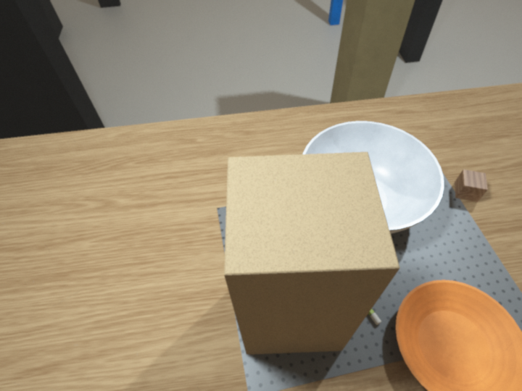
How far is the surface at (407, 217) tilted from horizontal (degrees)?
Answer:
51 deg
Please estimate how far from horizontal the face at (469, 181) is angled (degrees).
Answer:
0 deg
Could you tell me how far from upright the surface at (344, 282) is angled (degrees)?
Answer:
0 deg
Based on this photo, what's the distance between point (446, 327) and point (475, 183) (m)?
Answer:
0.217 m
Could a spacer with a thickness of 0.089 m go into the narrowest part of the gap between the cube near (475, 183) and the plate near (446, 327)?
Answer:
yes
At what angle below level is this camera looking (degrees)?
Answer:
55 deg
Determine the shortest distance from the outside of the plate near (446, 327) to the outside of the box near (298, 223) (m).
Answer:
0.059 m
